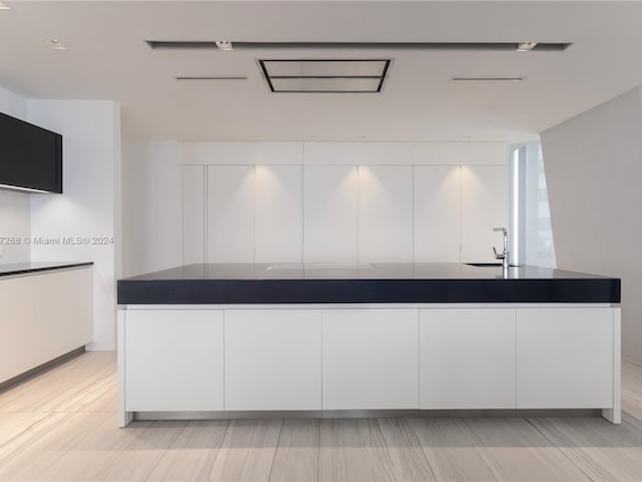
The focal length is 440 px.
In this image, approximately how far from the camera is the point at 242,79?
3.56 m

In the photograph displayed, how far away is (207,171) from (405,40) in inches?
155

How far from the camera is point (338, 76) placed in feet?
11.4

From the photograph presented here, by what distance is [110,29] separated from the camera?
2.71 m

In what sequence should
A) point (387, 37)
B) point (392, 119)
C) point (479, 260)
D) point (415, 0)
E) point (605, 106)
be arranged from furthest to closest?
point (479, 260), point (392, 119), point (605, 106), point (387, 37), point (415, 0)

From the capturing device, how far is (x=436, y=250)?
611cm

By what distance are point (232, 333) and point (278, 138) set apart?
3856mm

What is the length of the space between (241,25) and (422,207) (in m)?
4.05

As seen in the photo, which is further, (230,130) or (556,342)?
(230,130)

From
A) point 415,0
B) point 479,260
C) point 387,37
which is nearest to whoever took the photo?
point 415,0

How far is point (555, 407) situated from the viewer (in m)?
2.49

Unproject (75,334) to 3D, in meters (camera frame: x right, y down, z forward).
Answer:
(-2.21, 0.84, 4.00)

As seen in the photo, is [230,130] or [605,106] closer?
[605,106]

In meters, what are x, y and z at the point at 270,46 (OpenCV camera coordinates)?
(-0.34, -1.30, 2.95)

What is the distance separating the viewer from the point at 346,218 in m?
6.12

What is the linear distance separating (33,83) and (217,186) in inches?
104

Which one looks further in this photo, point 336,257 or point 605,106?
point 336,257

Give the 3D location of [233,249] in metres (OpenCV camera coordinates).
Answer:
(-1.21, 0.12, 6.10)

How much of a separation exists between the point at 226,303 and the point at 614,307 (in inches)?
86.7

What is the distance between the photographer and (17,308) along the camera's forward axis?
329 centimetres

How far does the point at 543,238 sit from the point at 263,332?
5.11m

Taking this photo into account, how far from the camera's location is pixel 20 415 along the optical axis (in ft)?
9.10

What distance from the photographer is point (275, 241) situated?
610 centimetres
